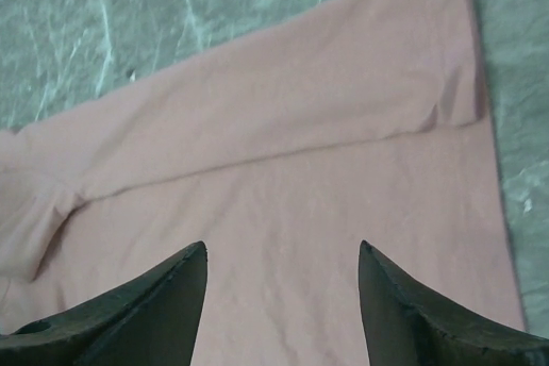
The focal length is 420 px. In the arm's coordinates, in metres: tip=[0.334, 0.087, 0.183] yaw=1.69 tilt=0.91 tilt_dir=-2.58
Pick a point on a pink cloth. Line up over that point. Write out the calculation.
Pink cloth: at (326, 131)
Where the gripper would land: (406, 211)
Gap right in the picture ≈ -0.061 m
Gap up in the picture ≈ 0.059 m
Picture right, in the arm's axes = (cos(yaw), sin(yaw)) = (cos(1.69), sin(1.69)) = (-0.119, 0.993)
Picture up, in the arm's axes = (-sin(yaw), cos(yaw)) = (-0.993, -0.119)
Move = gap right × picture right + gap up × picture up = -0.061 × (-0.119, 0.993) + 0.059 × (-0.993, -0.119) = (-0.051, -0.068) m
Target = tip + move = (0.334, 0.087) + (-0.051, -0.068) = (0.283, 0.019) m
Length of the move = √((-0.051)² + (-0.068)²) = 0.085 m
Lined up before the move (within 0.02 m)? 0.085 ≥ 0.02, so no
